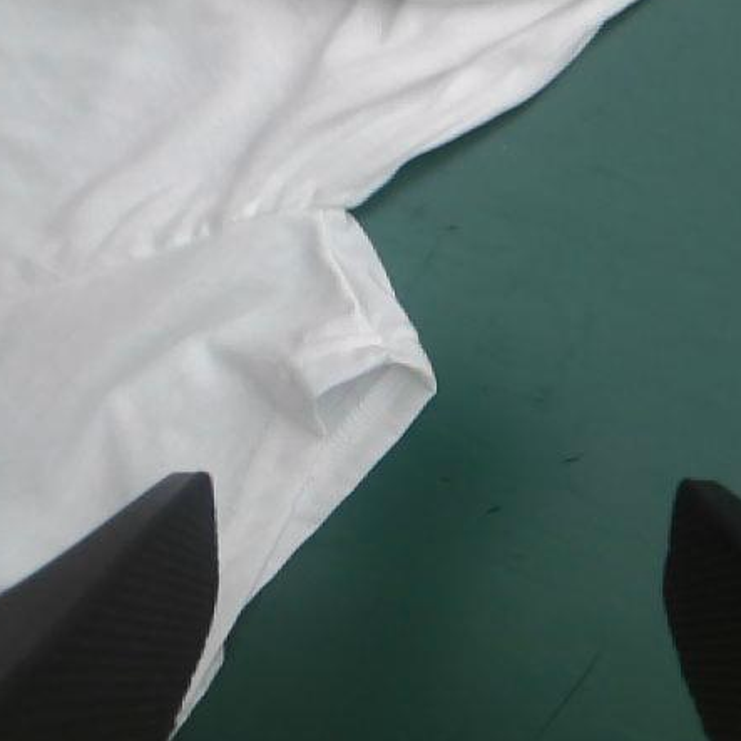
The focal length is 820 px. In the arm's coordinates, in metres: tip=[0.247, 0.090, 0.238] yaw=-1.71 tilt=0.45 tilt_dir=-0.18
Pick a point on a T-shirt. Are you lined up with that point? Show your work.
T-shirt: at (104, 206)
Spot straight below the gripper: (428, 452)
Gap right in the picture ~ -0.110 m
Gap up in the picture ~ 0.080 m
Picture right, in the arm's axes = (cos(yaw), sin(yaw)) = (cos(-1.71), sin(-1.71)) = (-0.139, -0.990)
Picture up, in the arm's axes = (-sin(yaw), cos(yaw)) = (0.990, -0.139)
Move = gap right * picture right + gap up * picture up = -0.110 * (-0.139, -0.990) + 0.080 * (0.990, -0.139) = (0.094, 0.098) m
New position = tip + move = (0.247, 0.090) + (0.094, 0.098) = (0.341, 0.188) m
Length of the move = sqrt(0.094**2 + 0.098**2) = 0.136 m
Lined up (within 0.02 m)? 0.136 >= 0.02, so no
